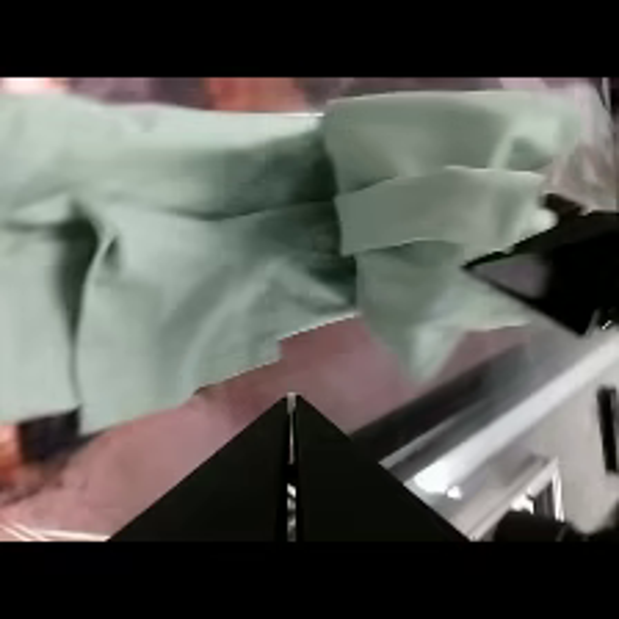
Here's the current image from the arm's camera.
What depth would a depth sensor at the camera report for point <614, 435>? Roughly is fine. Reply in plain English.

From the lens, point <614, 435> is about 112 cm away.

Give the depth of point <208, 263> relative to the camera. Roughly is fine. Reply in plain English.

The camera is separated from point <208, 263> by 46 cm.

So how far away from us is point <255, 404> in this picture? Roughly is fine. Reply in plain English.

Point <255, 404> appears at a camera distance of 52 cm.

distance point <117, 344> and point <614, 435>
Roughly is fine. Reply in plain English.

The segment joining point <117, 344> and point <614, 435> has a length of 98 cm.

